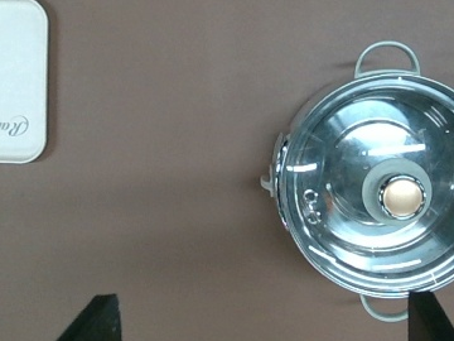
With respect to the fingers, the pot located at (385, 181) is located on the right.
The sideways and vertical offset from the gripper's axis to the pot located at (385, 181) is 10.1 cm right and 3.4 cm down.
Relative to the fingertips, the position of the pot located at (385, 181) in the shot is higher.
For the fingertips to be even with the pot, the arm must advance 31.7 cm.
